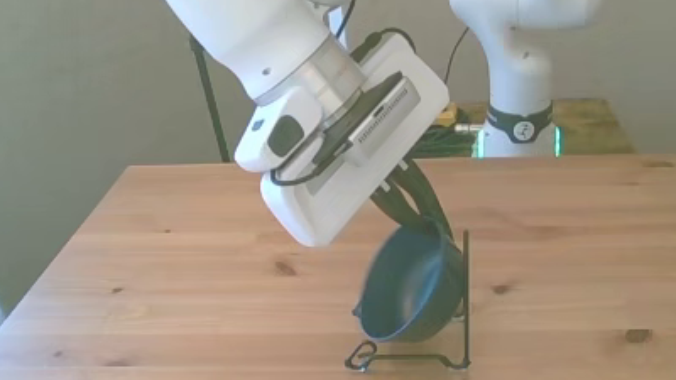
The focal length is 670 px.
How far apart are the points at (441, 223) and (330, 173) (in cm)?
13.0
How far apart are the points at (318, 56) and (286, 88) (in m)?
0.036
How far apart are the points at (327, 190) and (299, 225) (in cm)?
3.9
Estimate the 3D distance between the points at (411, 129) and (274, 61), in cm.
14.5
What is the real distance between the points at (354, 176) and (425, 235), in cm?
10.1
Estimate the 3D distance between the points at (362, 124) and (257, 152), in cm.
10.3
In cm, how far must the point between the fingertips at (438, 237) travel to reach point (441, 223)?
1.8
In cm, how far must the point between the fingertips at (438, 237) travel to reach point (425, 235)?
2.0
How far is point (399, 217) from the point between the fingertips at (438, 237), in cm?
5.1
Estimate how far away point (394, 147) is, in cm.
60.3
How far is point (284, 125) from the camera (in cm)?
52.9
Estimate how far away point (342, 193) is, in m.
0.575
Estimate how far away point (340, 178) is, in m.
0.574
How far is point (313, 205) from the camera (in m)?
0.561
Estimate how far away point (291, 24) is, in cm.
52.3
